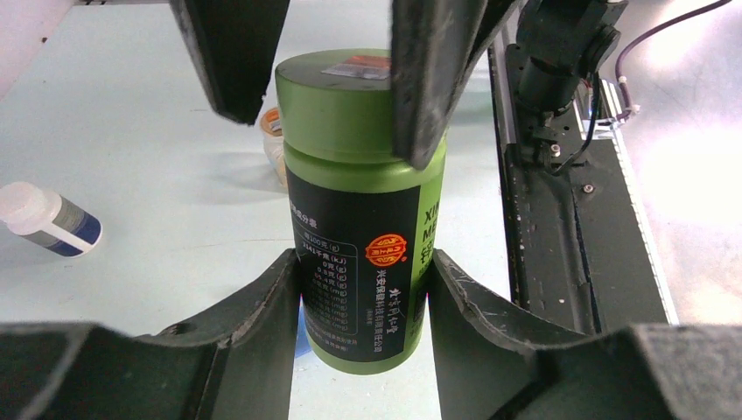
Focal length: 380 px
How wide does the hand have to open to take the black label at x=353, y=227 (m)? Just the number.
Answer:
0.037
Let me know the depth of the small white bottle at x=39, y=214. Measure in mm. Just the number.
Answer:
353
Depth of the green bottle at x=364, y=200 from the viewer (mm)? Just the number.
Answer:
101
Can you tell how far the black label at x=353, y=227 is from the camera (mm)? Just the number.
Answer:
106
